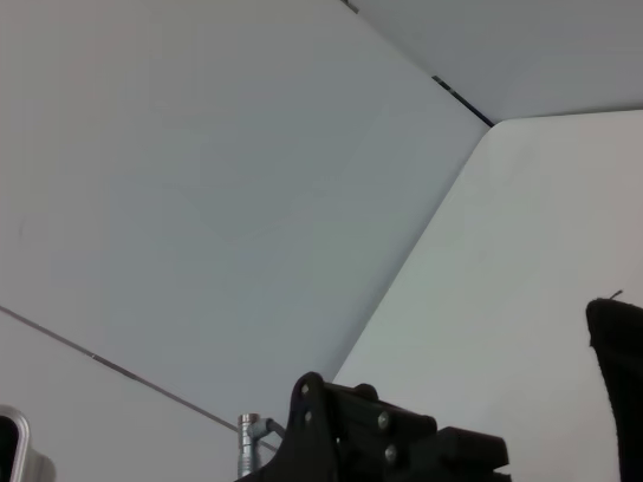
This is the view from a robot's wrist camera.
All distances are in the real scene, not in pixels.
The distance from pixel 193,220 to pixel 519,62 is three hundred twenty-four millimetres.
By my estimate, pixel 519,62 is six hundred twenty-seven millimetres from the camera.
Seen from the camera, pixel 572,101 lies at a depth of six hundred forty-five millimetres.
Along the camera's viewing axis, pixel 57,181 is six hundred ten millimetres out.
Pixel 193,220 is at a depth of six hundred sixty-two millimetres.
